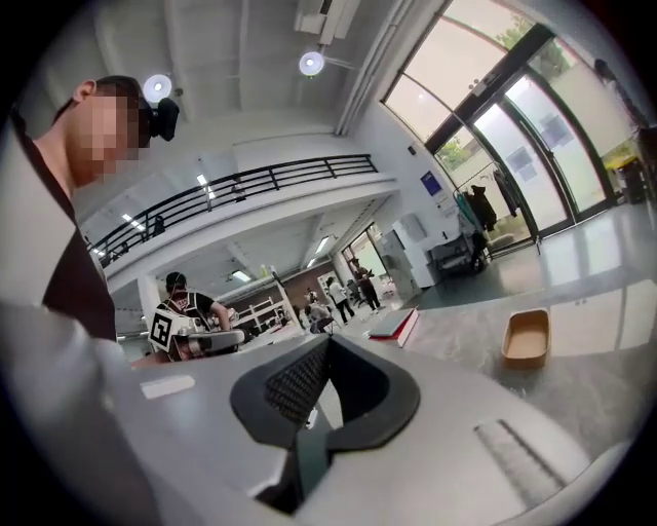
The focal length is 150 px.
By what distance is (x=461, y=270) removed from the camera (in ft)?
7.84

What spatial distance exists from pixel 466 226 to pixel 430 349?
2.85m

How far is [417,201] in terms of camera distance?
305.7cm

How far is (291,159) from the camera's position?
10.042 feet

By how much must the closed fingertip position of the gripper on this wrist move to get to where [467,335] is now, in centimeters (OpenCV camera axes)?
(45.4, 20.3, 27.8)

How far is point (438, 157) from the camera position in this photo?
2465 millimetres

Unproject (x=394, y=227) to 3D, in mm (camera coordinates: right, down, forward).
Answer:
(1461, -723, 3471)

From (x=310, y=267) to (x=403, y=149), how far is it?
15.307 feet

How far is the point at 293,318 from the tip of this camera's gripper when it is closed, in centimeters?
219.9

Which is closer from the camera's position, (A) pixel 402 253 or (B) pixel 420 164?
(B) pixel 420 164

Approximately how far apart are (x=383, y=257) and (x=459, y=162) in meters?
2.84

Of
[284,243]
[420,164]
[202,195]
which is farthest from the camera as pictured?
[284,243]

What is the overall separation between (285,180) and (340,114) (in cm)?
299.0

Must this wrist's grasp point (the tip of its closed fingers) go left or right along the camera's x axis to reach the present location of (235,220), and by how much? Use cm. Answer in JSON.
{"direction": "left", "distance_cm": 146.2}

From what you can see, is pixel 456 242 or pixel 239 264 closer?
pixel 456 242

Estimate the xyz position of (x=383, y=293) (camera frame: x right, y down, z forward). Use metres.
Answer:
(1.706, 1.181, 5.000)

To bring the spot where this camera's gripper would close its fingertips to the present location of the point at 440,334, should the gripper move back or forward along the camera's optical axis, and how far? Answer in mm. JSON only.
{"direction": "forward", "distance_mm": 376}

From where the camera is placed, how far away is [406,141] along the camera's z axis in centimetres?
264.5

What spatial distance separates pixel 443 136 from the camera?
2.12 m

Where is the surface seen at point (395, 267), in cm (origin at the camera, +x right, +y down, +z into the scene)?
(162.9, 24.4, 383.4)

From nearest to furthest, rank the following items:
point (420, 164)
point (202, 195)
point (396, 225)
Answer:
point (202, 195)
point (420, 164)
point (396, 225)

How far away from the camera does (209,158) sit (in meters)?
3.20

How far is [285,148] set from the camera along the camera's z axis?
10.241ft

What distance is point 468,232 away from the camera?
2.22 metres

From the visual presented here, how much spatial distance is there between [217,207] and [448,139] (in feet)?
14.62

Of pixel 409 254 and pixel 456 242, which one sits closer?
pixel 456 242

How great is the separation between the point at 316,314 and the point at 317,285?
1915mm
